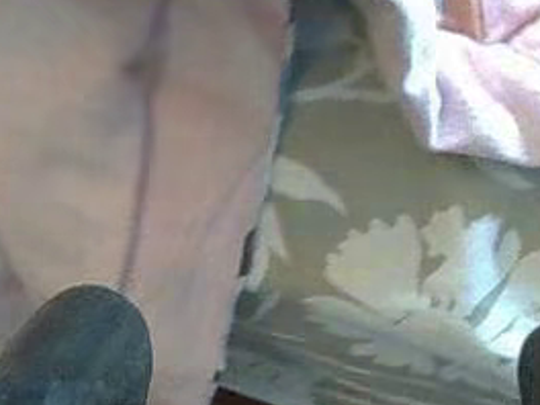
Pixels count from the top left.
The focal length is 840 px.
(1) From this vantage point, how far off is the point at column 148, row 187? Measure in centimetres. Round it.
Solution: 29 cm
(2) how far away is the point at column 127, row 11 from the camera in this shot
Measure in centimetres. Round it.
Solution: 26 cm
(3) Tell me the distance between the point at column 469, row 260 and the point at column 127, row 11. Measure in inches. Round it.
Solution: 6 in
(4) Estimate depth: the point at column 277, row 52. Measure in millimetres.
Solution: 277 mm
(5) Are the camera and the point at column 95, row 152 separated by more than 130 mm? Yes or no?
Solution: yes
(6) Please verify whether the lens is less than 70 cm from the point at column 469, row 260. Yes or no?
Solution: yes
